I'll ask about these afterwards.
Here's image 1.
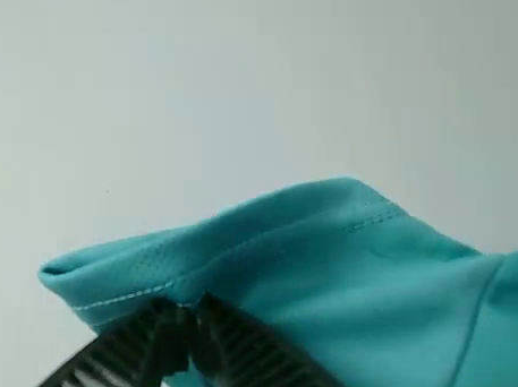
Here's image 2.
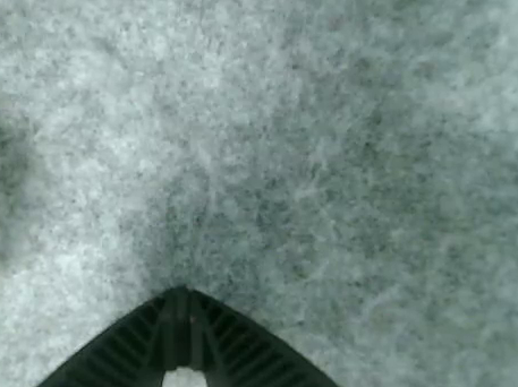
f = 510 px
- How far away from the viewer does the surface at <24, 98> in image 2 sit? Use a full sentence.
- By my estimate, the surface at <24, 98> in image 2 is 10.5 centimetres from the camera.
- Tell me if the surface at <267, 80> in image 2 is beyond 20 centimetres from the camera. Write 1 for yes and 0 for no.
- 0
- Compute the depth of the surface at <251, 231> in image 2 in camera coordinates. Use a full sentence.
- The surface at <251, 231> in image 2 lies at roughly 11.5 centimetres from the camera.
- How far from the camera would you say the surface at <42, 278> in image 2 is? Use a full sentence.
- From the lens, the surface at <42, 278> in image 2 is about 11.1 centimetres away.
